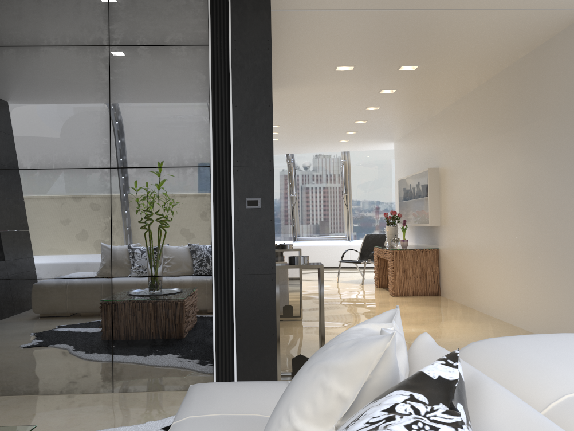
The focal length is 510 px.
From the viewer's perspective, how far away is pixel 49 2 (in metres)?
3.62

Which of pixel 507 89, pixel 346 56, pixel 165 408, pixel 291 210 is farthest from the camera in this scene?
pixel 291 210

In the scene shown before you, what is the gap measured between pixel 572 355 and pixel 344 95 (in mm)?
6019

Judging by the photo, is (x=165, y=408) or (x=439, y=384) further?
(x=165, y=408)

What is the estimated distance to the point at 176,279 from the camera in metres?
3.61

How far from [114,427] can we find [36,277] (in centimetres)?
127

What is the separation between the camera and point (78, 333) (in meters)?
3.58

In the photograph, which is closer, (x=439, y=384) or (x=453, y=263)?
(x=439, y=384)

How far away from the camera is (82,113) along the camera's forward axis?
3616mm

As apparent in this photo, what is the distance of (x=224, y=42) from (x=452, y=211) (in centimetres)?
497

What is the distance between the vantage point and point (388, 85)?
6.39 meters

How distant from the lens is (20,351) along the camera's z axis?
11.7 ft

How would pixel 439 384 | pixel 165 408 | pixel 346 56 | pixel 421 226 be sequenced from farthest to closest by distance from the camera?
pixel 421 226
pixel 346 56
pixel 165 408
pixel 439 384

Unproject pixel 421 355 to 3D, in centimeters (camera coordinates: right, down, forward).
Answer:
(34, 35, 129)

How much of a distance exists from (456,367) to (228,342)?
2.89 m

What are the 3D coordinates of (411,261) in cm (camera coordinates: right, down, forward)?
(198, 73, 809)

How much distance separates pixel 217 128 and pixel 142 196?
72 cm

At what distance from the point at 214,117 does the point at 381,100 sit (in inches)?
160

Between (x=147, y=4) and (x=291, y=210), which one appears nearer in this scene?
(x=147, y=4)

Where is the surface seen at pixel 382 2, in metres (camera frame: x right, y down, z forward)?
(0.75, -1.68, 4.00)

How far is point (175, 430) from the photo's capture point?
1744 millimetres

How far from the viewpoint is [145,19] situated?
3.64 m

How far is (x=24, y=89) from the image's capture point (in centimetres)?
360
